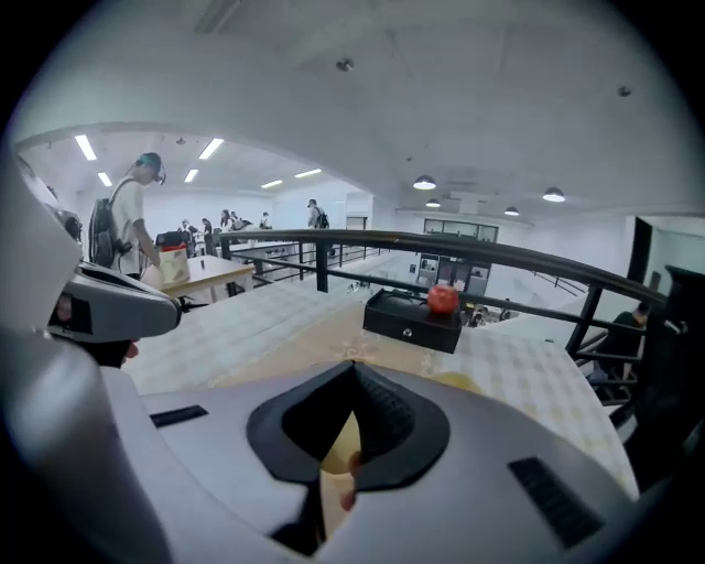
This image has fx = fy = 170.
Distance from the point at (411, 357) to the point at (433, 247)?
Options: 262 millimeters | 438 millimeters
438 millimeters
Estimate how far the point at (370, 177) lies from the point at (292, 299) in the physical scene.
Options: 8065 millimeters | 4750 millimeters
4750 millimeters
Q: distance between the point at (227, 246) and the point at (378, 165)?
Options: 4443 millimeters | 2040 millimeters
4443 millimeters
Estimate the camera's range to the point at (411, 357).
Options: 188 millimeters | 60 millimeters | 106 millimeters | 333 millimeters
333 millimeters
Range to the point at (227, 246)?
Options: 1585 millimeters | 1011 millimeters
1585 millimeters
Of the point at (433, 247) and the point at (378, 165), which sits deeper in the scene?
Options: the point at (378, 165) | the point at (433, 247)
the point at (378, 165)
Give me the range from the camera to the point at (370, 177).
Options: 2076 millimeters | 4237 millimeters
4237 millimeters
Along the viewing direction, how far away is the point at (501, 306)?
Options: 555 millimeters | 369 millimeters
555 millimeters
